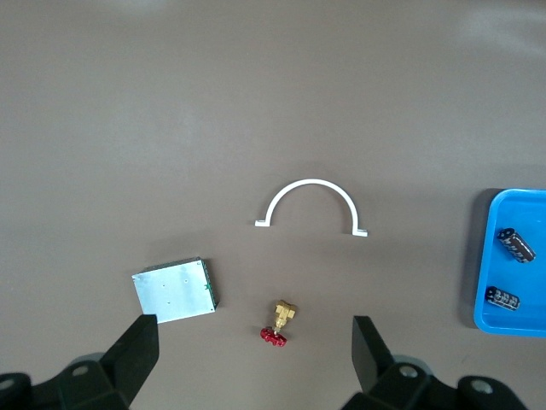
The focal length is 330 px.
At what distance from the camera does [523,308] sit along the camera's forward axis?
616mm

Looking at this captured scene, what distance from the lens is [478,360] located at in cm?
63.2

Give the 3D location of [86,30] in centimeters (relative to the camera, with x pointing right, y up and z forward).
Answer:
(-32.8, 30.9, 56.8)

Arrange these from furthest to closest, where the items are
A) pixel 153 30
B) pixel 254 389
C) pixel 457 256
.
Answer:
pixel 254 389 → pixel 457 256 → pixel 153 30

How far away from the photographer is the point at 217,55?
0.569 m

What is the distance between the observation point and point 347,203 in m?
0.597

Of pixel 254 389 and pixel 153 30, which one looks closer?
pixel 153 30

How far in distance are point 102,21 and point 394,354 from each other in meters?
0.805

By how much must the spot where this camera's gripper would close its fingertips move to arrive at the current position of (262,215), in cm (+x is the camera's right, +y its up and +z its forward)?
(-1.4, 5.0, 44.0)

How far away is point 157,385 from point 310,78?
25.79 inches

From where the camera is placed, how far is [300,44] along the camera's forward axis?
0.563 meters

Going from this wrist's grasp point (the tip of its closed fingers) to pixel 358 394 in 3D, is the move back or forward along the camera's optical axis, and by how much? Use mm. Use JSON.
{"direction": "back", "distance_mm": 78}

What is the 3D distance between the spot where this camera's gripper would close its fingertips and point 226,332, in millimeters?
511

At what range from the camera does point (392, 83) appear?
0.567 meters

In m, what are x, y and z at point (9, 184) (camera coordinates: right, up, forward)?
(-0.492, 0.046, 0.607)

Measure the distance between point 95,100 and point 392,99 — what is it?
52.3 cm

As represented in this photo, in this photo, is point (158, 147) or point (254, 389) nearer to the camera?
point (158, 147)

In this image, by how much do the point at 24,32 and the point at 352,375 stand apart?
2.834ft

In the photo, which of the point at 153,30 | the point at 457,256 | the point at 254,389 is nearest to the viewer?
the point at 153,30

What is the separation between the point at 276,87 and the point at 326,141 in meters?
0.127

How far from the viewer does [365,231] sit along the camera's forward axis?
580 mm

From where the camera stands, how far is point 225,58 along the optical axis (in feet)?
1.866

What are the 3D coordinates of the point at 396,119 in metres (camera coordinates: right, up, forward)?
(0.210, 0.156, 0.575)

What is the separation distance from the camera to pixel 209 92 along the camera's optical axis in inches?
22.72

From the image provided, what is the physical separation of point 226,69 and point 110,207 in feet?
1.075

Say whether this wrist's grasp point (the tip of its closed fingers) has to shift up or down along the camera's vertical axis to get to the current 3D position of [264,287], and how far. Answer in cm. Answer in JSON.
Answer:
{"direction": "down", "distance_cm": 8.6}
